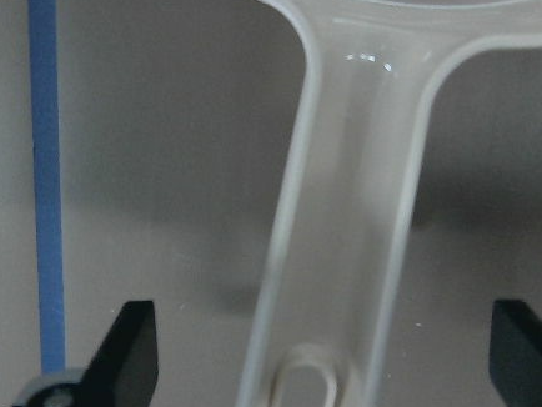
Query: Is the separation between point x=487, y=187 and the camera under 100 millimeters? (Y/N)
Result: N
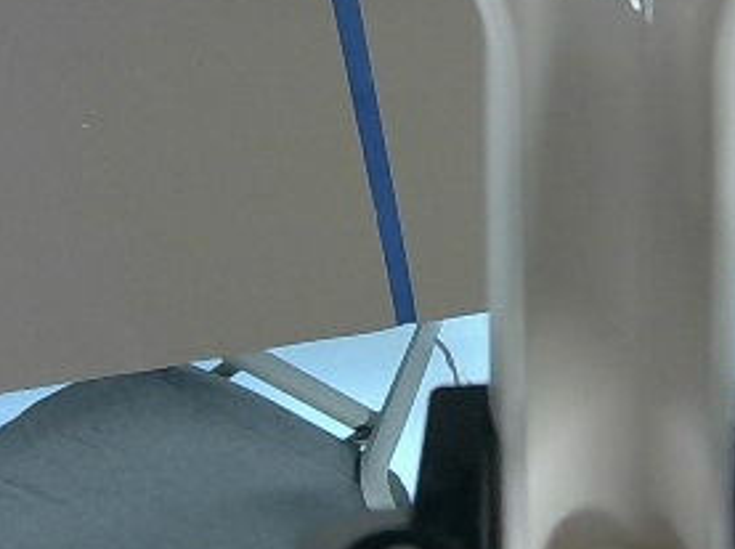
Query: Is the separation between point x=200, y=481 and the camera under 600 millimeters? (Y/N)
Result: N
